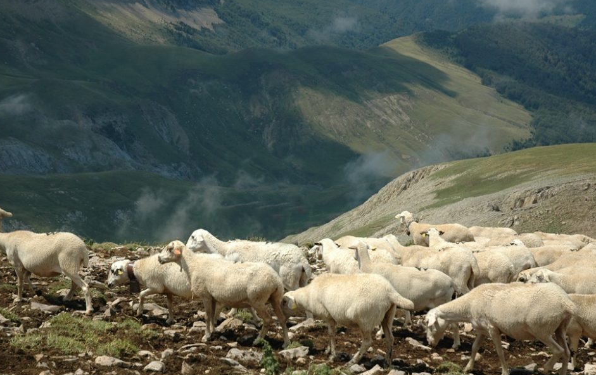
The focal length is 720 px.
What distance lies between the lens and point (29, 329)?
1646cm

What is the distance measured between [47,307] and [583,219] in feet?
127

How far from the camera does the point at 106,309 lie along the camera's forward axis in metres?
19.3

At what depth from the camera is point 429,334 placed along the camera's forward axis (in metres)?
16.6

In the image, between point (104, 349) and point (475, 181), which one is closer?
point (104, 349)

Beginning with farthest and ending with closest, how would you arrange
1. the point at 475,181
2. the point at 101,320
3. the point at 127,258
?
the point at 475,181 → the point at 127,258 → the point at 101,320

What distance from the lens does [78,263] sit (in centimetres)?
1975

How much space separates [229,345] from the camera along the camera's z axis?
53.8 ft

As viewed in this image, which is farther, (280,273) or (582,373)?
(280,273)

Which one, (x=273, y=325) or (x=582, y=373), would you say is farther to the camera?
(x=273, y=325)

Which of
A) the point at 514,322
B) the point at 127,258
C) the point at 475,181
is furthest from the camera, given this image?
the point at 475,181

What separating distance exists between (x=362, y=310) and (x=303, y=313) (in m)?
4.85

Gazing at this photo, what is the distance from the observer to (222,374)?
555 inches

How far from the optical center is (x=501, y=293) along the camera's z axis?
15297mm

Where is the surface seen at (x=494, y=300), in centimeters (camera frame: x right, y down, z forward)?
(414, 238, 1528)

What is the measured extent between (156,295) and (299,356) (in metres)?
8.14

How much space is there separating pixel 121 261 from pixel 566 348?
12.6 metres

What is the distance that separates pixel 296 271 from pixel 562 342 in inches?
291

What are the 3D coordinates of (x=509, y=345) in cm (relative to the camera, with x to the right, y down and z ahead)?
(505, 377, 1730)

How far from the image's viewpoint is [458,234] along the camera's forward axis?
105ft

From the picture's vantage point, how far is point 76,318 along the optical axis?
57.8ft

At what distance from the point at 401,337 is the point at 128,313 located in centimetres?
720

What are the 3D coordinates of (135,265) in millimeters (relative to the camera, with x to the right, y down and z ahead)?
(-4607, 2205, 20379)
